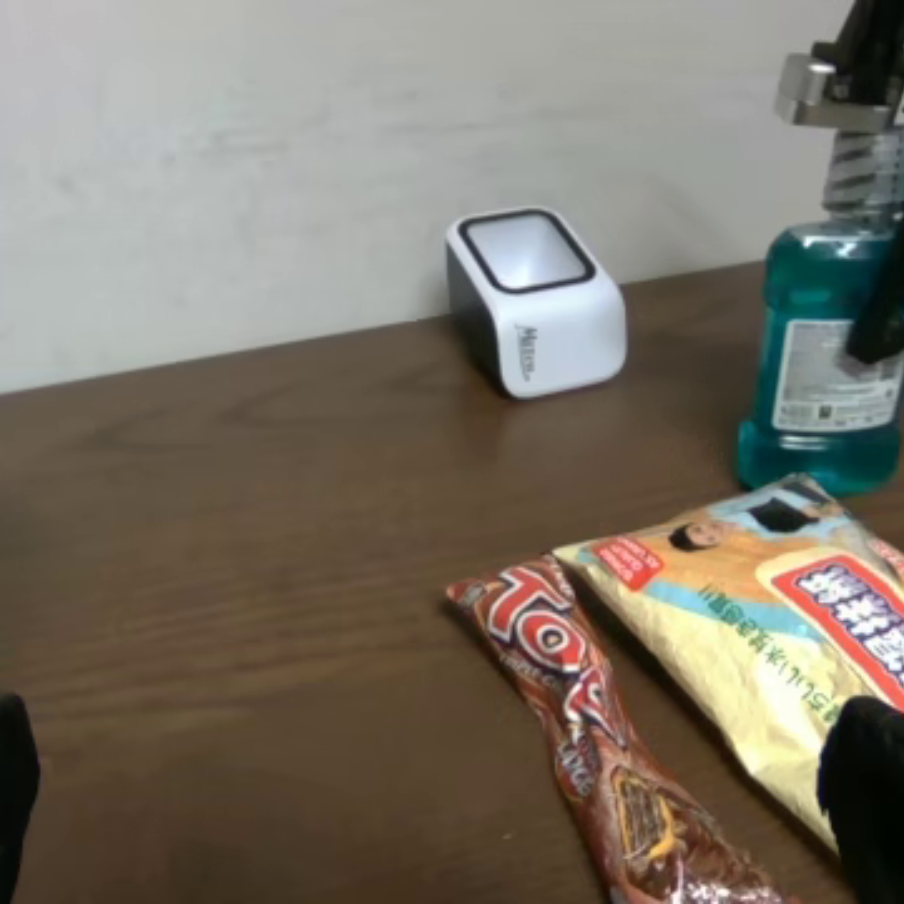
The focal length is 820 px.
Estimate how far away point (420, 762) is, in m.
0.292
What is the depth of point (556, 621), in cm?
30.8
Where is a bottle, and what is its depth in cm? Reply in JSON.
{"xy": [822, 430], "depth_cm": 39.4}
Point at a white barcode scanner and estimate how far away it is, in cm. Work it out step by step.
Position in the image: (536, 300)
Endpoints: (455, 316), (613, 283)
Size in pixels = √((613 − 455)² + (316 − 283)²) = 161 px
True size ≈ 10.6 cm
Depth = focal length × true size / size in pixels = 820 × 10.6 / 161 = 54.0 cm
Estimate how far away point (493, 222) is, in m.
0.550
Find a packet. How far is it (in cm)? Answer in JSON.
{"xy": [794, 618], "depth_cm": 28.2}
